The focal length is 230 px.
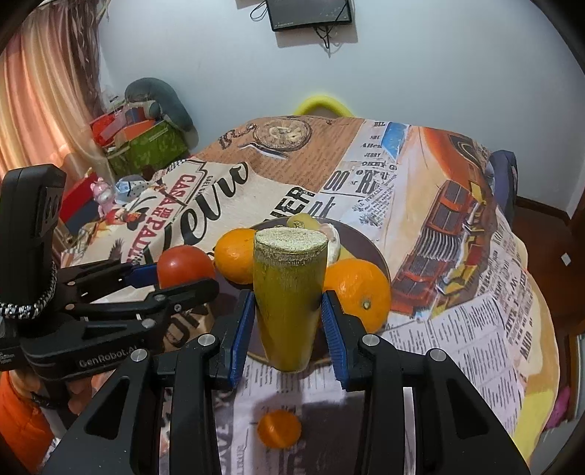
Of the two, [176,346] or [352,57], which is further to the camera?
[352,57]

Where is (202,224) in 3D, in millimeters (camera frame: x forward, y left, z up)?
(337, 139, 21)

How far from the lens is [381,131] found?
43.9 centimetres

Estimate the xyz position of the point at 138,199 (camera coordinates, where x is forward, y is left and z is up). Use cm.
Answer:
(36.9, 30.0, 7.5)

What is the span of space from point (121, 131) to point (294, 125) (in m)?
1.214

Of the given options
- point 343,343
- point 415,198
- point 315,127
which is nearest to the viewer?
point 343,343

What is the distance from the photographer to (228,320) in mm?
90

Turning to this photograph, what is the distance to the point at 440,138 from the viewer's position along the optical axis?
0.377 meters

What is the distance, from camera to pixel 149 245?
0.288 metres

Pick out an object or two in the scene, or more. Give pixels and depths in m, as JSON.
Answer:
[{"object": "cloth", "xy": [459, 329], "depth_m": 0.170}]

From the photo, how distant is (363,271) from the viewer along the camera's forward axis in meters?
0.169

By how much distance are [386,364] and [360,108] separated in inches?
50.18

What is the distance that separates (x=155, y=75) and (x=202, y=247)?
1636mm

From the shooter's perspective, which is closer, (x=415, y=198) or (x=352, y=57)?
(x=415, y=198)

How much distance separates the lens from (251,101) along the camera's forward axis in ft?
3.840

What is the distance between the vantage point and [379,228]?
0.281m

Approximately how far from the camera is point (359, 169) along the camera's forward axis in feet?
1.246

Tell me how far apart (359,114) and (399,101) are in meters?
0.237
